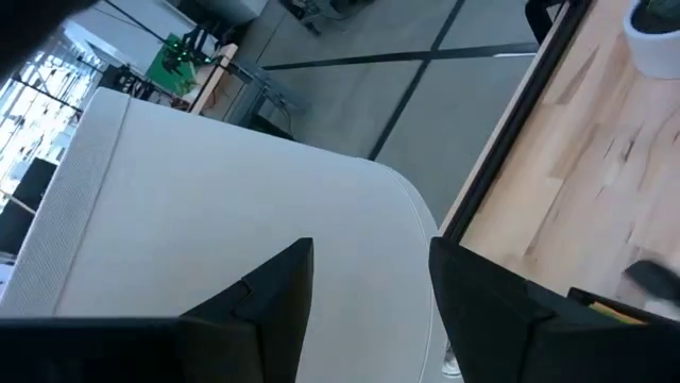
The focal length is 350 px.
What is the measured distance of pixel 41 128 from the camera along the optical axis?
11.266 feet

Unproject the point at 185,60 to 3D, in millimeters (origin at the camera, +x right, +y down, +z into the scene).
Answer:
(-1284, -1102, 2793)

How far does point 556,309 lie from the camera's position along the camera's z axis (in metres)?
0.062

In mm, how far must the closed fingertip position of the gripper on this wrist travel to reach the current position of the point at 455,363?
380

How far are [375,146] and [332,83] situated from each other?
46.42 inches

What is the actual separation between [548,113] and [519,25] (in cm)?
165.5

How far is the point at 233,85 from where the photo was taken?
2.816 metres

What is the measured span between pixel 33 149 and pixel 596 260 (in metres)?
4.599

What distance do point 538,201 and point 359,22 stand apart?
3293mm

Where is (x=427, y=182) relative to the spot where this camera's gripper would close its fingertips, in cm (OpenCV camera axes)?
(44.0, -8.6, 171.0)

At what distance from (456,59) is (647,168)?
6.166 ft

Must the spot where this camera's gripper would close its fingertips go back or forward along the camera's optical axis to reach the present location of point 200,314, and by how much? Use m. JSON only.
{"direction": "back", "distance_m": 0.049}

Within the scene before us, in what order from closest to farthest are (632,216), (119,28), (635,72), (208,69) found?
(632,216), (635,72), (208,69), (119,28)

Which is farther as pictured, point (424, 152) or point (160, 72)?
point (160, 72)

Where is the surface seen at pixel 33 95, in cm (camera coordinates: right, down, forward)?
(-306.4, -98.9, 337.7)

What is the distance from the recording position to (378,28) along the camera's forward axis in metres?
2.979

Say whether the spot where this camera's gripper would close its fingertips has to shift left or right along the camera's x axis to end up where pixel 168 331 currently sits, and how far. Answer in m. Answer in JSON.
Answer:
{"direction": "left", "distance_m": 0.028}

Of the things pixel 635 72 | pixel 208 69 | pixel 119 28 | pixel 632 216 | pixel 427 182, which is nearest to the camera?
pixel 632 216

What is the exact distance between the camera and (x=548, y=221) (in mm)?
454

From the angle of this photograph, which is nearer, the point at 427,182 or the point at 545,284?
the point at 545,284

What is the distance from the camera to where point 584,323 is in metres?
0.057

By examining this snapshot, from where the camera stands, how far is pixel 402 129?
215.5 cm

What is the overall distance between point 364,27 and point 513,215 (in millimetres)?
3122

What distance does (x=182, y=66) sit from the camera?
275.3cm

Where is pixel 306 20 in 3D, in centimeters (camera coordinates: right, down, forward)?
(-40.1, -194.5, 382.5)

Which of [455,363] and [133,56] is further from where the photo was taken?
[133,56]

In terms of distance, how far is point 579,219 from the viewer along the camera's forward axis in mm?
429
